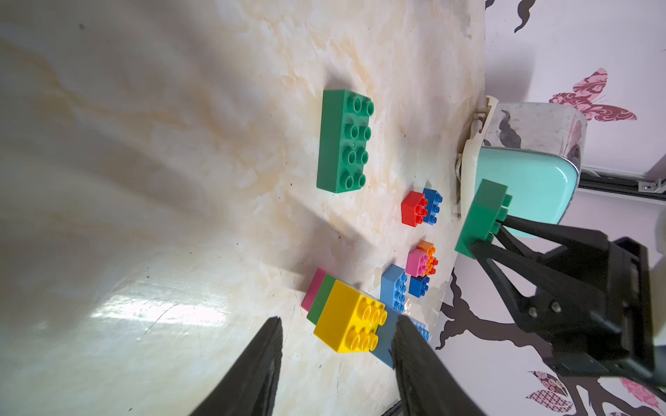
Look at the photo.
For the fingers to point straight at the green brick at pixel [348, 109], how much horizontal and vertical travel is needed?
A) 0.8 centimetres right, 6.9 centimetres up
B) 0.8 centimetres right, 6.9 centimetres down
A)
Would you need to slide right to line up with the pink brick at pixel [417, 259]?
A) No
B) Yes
B)
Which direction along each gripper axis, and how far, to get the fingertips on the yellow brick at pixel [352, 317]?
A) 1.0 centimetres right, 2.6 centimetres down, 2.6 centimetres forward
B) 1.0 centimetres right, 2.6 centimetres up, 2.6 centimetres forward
A)
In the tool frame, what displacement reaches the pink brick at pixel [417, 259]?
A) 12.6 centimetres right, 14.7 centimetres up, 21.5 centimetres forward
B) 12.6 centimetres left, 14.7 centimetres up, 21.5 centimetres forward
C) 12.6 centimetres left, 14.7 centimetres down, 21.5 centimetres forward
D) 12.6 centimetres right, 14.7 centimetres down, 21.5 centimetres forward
D)
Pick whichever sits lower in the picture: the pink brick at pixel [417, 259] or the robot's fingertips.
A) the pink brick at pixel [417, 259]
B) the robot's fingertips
B)
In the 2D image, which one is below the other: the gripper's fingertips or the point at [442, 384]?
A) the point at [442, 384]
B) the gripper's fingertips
A)
